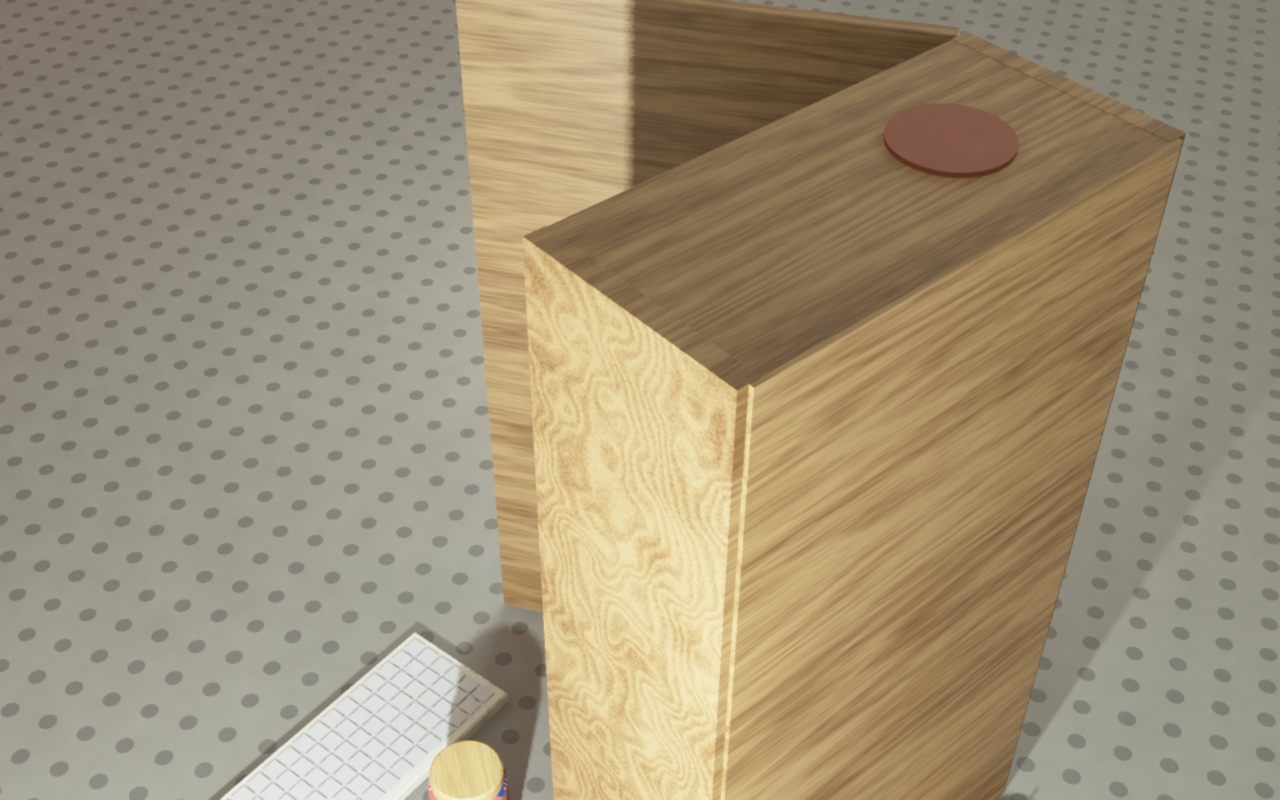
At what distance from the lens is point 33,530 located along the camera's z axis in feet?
5.562

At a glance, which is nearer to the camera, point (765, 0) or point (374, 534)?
point (374, 534)

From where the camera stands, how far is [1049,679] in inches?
60.71

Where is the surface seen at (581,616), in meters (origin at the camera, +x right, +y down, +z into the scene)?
(-0.041, 0.151, 1.048)

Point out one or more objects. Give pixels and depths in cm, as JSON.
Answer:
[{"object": "coaster", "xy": [950, 140], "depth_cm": 95.9}]

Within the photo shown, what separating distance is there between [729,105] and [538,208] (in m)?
0.199

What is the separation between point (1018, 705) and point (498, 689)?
1.671ft

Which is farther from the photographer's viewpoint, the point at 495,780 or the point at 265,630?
the point at 265,630

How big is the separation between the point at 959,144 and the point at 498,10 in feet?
1.292

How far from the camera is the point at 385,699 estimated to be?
149.9 centimetres

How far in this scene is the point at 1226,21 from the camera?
265.4 cm

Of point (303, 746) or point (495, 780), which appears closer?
point (495, 780)

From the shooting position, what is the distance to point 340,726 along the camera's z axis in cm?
147.2

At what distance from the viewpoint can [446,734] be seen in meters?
1.466

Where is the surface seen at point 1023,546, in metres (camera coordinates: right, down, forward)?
(0.291, 0.111, 1.145)

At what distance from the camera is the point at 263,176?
2.256 metres

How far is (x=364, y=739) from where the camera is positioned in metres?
1.461

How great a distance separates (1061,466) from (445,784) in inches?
23.26
